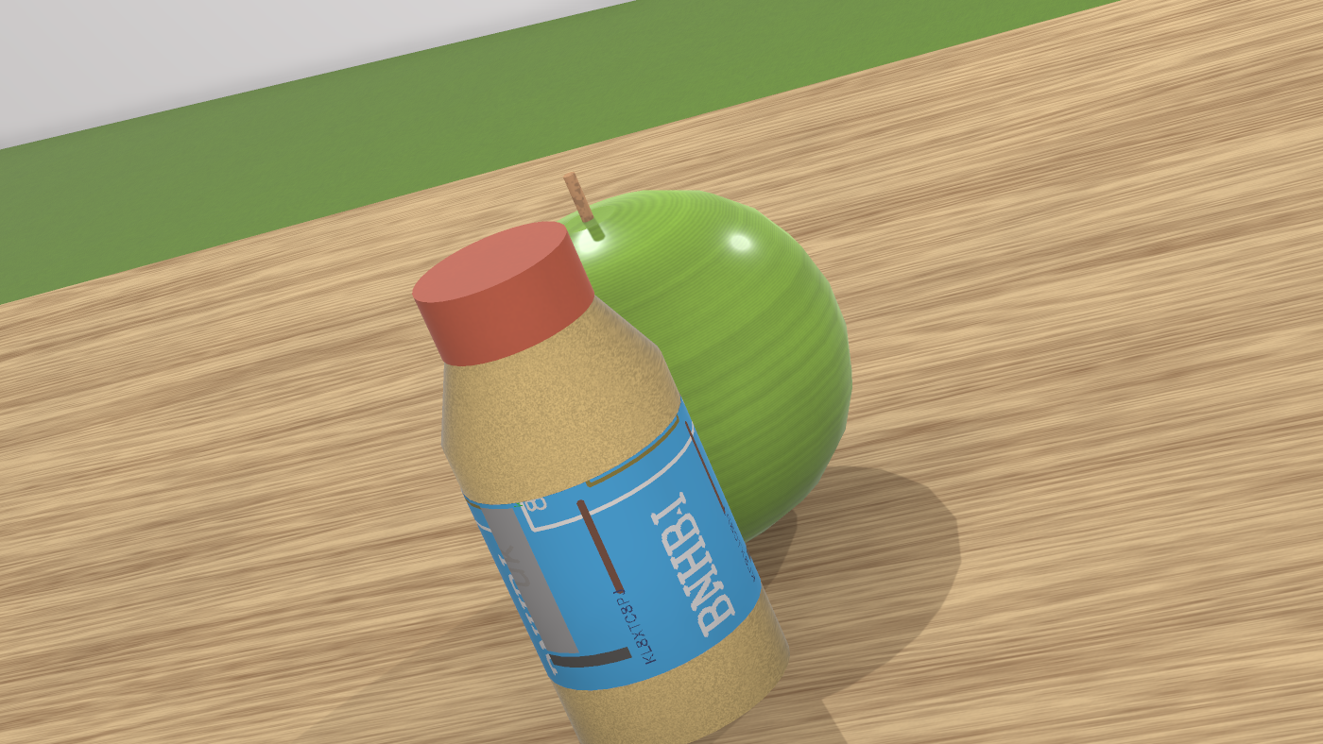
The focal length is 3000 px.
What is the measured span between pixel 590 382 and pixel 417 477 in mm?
205

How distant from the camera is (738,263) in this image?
58.6cm

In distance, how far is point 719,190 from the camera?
2.745ft

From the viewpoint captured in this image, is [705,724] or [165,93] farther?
[165,93]

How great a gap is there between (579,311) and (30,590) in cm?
28.0

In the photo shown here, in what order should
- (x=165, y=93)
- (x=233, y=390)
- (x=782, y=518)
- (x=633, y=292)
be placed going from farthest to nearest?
(x=165, y=93), (x=233, y=390), (x=782, y=518), (x=633, y=292)

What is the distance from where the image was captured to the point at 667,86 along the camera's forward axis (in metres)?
4.552

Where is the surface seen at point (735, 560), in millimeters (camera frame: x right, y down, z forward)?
(14, 34, 549)

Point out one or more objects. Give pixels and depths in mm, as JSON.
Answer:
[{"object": "bottle", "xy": [595, 497], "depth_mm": 530}]

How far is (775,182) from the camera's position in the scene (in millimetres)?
823

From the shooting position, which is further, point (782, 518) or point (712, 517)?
point (782, 518)

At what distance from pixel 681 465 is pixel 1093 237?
18.9cm

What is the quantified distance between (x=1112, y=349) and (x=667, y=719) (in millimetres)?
145

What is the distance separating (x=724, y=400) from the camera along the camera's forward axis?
0.578 metres

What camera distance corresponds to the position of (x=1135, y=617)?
0.524 m

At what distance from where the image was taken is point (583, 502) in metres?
0.530

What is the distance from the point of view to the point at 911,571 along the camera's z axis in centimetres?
57.5

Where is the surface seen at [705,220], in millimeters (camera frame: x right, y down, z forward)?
(9, -30, 594)
